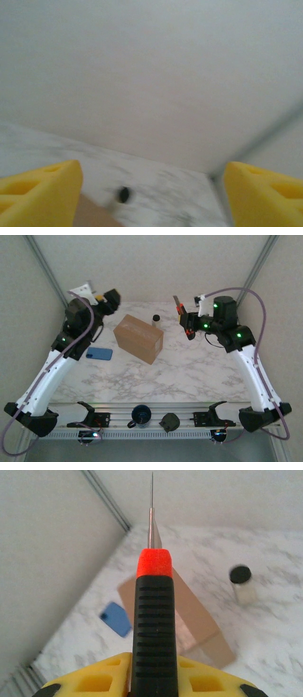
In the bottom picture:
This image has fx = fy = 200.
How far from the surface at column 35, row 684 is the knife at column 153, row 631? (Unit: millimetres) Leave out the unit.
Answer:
769
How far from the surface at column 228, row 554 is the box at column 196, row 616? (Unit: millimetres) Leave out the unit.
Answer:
326
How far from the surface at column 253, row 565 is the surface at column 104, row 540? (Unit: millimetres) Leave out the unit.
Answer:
631
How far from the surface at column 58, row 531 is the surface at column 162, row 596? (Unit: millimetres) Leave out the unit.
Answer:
788
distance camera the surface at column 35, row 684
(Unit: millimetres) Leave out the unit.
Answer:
647
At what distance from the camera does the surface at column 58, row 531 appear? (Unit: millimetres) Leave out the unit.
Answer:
746
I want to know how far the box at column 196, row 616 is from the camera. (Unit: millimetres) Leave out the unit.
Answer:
337
